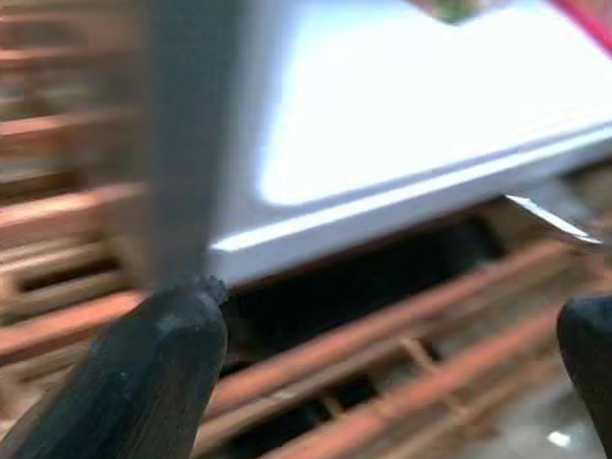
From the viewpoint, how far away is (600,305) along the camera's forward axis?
0.287 ft

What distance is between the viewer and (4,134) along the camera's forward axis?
0.214m

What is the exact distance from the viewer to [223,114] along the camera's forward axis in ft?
0.400

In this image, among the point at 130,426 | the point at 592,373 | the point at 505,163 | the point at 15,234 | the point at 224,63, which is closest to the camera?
the point at 130,426

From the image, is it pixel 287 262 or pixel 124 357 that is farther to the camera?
pixel 287 262

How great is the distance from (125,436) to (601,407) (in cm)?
7.2

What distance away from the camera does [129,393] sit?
6.4 centimetres

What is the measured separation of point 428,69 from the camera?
25.8cm

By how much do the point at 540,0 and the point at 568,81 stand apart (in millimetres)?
76

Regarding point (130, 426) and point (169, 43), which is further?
point (169, 43)

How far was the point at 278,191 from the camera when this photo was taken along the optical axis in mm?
187

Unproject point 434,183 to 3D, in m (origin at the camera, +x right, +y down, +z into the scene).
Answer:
(0.053, -0.019, 0.220)

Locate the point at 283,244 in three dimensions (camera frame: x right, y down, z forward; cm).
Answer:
(-0.7, 0.5, 18.6)

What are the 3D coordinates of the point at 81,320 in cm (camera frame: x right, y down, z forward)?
(-7.2, 3.0, 18.2)

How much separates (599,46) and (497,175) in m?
0.143

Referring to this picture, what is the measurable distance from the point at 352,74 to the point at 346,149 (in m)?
0.048

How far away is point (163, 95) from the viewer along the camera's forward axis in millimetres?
110

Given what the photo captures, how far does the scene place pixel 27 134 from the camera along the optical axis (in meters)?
0.213

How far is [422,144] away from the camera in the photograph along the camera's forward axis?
0.223m

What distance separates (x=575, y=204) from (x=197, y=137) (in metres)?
0.225

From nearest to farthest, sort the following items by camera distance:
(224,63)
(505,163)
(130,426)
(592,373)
(130,426)
(592,373)
(224,63)
(505,163)

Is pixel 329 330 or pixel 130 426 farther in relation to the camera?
pixel 329 330

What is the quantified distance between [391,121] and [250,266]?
9.0 centimetres
